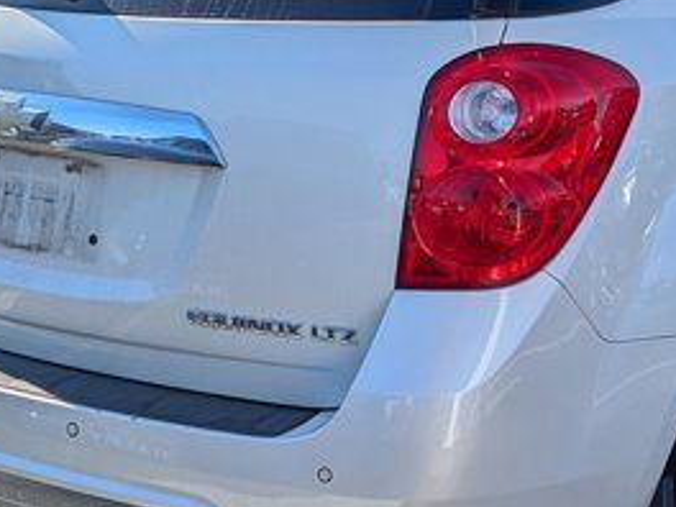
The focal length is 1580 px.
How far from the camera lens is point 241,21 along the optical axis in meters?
2.65

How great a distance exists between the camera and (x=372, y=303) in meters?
2.50

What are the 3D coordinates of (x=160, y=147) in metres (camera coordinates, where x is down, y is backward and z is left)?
(-0.18, -2.63, 0.29)

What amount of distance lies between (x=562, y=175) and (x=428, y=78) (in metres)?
0.26

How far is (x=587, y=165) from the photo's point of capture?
2.52 meters

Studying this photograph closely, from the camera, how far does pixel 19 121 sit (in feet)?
9.08

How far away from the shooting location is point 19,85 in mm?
2793

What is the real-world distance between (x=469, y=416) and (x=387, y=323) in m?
0.19

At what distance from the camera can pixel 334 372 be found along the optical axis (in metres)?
2.51

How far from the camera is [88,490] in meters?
2.63

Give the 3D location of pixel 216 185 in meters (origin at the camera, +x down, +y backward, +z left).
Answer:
(-0.11, -2.61, 0.20)

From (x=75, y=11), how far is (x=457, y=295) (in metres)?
0.89

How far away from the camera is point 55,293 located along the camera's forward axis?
2780 millimetres

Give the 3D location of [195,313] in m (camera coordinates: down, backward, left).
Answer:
(0.10, -2.63, 0.23)

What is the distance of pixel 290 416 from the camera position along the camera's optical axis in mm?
2522

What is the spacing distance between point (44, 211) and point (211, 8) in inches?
18.1

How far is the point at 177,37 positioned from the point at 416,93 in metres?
0.44

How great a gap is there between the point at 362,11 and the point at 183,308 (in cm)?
57
